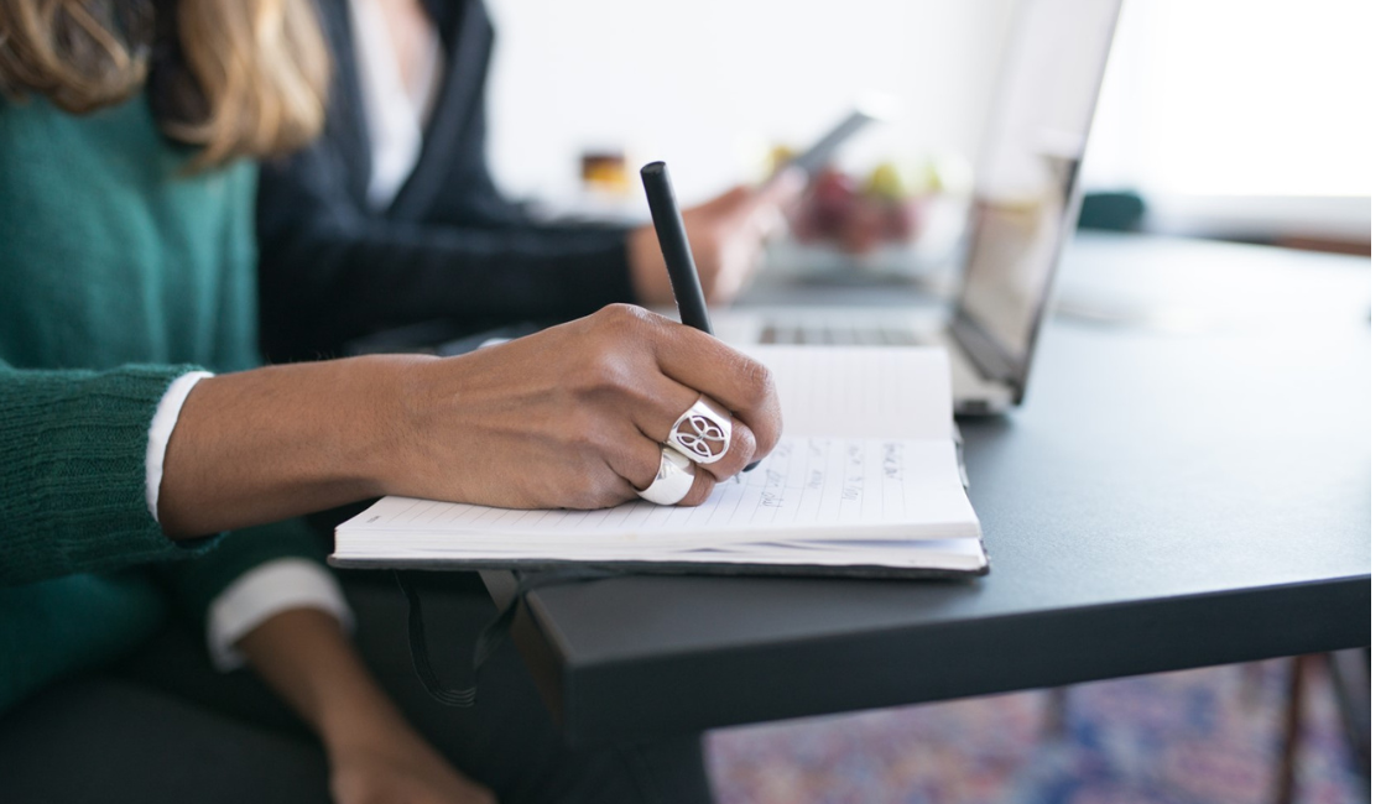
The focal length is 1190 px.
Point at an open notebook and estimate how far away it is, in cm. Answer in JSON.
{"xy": [753, 518], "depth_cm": 37.6}
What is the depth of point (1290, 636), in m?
0.366
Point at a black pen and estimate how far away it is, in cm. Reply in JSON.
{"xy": [677, 251], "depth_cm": 41.3}
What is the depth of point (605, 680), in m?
0.328
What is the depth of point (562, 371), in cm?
38.9
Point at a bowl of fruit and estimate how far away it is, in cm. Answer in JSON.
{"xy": [876, 219], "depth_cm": 98.5}
